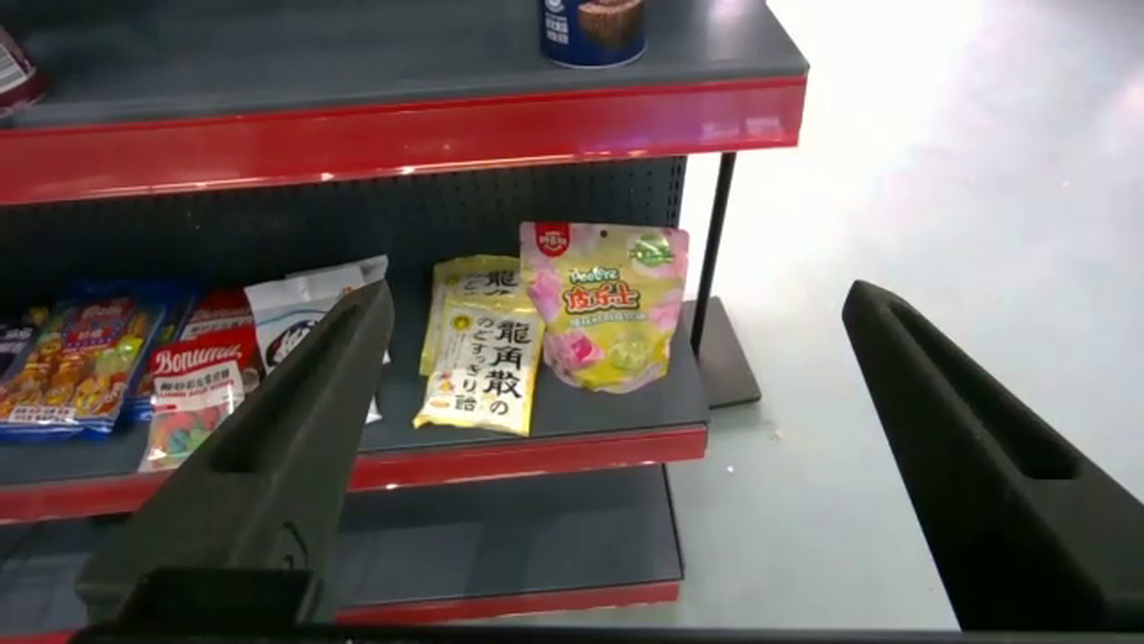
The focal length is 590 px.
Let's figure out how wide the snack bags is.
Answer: around 11.8 centimeters
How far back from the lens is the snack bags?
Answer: around 71.5 centimeters
